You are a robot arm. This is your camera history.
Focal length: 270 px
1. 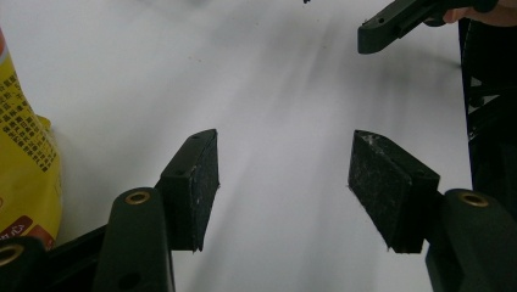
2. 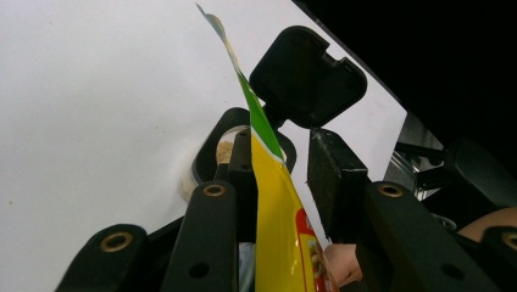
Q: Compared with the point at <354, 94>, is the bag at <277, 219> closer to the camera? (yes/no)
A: Yes.
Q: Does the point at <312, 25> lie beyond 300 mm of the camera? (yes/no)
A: Yes.
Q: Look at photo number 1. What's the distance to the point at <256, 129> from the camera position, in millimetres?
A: 208 mm.
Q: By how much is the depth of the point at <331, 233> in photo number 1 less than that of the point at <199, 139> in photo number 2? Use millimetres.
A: 101 mm.
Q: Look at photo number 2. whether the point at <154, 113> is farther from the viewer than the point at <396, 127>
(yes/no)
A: No.
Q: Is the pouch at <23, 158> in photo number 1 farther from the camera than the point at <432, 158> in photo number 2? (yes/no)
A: No.
